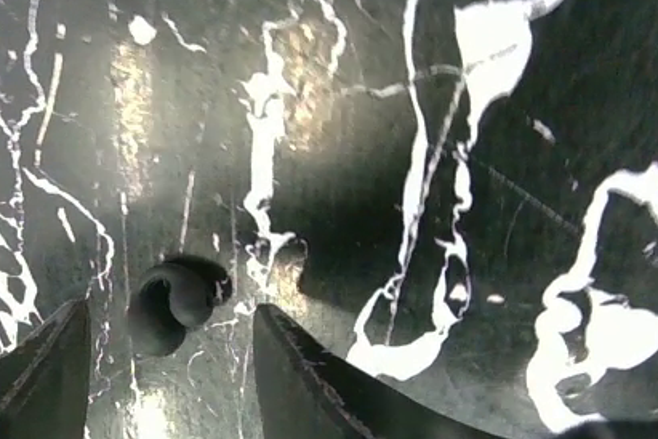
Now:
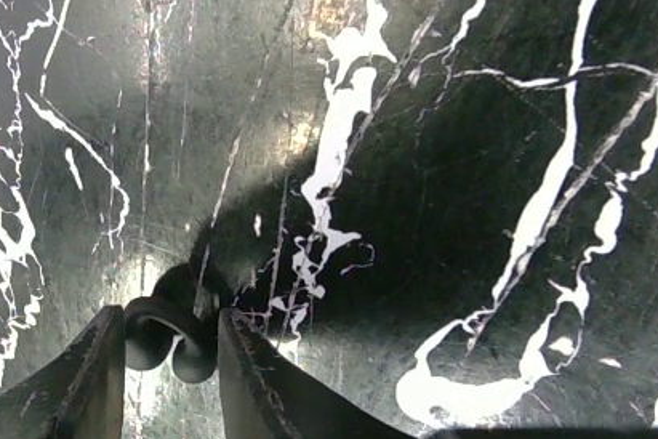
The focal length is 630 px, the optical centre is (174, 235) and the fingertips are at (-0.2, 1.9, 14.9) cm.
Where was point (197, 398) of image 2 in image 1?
[186, 419]
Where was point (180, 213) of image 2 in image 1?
[154, 246]
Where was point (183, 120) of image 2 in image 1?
[149, 167]
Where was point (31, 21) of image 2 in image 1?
[25, 109]
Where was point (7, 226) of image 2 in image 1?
[12, 289]
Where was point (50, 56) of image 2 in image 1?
[43, 134]
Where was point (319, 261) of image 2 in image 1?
[267, 263]
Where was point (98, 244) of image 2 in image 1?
[90, 288]
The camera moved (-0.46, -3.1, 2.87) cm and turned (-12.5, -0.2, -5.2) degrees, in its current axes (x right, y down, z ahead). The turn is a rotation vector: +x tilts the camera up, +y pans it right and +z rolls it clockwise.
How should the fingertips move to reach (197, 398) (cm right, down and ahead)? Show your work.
In image 1: (186, 419)
Lens distortion: small
Without the rotation = (186, 419) rotated by (12.5, 0.2, 5.2) degrees = (178, 277)
Parallax in y = 277 - 398 = -121 px
Pixels from centre = 277 - 235 = 42 px
Depth = (focal length · move down - pixels from centre · move ahead) / parallax = (630 · (-3.1) - 42 · 2.87) / (-121) = (-1953 - 120.54) / (-121) = -2073.54 / (-121) = 17.1 cm
Right of the camera = (x - centre x) · depth / focal length = (197 - 174) · 17.1 / 630 = 0.6 cm
Down from the camera = (y - centre y) · depth / focal length = (398 - 235) · 17.1 / 630 = 4.4 cm
Offset = (right, down, depth) - fingertips = (0.6, 4.4, 17.1) - (-0.2, 1.9, 14.9) = (0.8, 2.5, 2.2) cm
Between the fingers? no
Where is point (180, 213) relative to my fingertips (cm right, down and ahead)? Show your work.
In image 1: (154, 246)
Lens distortion: small
Without the rotation = (154, 246) rotated by (12.5, 0.2, 5.2) degrees = (161, 105)
Parallax in y = 105 - 213 = -108 px
Pixels from centre = 105 - 235 = -130 px
Depth = (focal length · move down - pixels from centre · move ahead) / parallax = (630 · (-3.1) - (-130) · 2.87) / (-108) = (-1953 - (-373.1)) / (-108) = -1579.9 / (-108) = 14.6 cm
Right of the camera = (x - centre x) · depth / focal length = (180 - 174) · 14.6 / 630 = 0.1 cm
Down from the camera = (y - centre y) · depth / focal length = (213 - 235) · 14.6 / 630 = -0.5 cm
Offset = (right, down, depth) - fingertips = (0.1, -0.5, 14.6) - (-0.2, 1.9, 14.9) = (0.3, -2.4, -0.3) cm
Between the fingers? no
